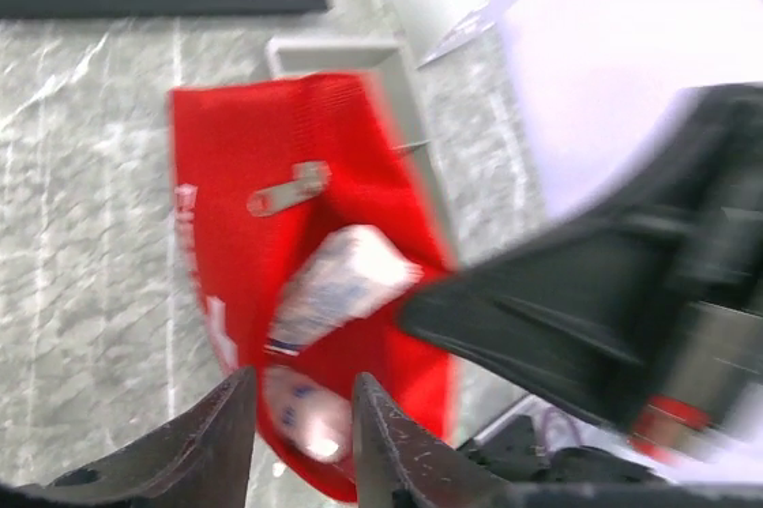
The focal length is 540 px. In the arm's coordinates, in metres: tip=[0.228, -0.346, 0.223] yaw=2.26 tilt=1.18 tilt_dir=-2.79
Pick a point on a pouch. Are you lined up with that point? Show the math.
Pouch: pixel (232, 194)
Where the gripper would land, going straight down: (97, 395)
Error right in the picture ≈ 0.001 m
Error up in the picture ≈ 0.072 m
Picture right, in the arm's axes = (cos(yaw), sin(yaw)) = (cos(2.26), sin(2.26)) = (-0.636, 0.772)
Picture up, in the arm's axes = (-sin(yaw), cos(yaw)) = (-0.772, -0.636)
Move = error right · picture right + error up · picture up = 0.001 · (-0.636, 0.772) + 0.072 · (-0.772, -0.636) = (-0.056, -0.045) m
New position = tip + move = (0.228, -0.346) + (-0.056, -0.045) = (0.172, -0.391) m
Distance to move = √((-0.056)² + (-0.045)²) = 0.072 m
Lined up (within 0.02 m)? 0.072 ≥ 0.02, so no
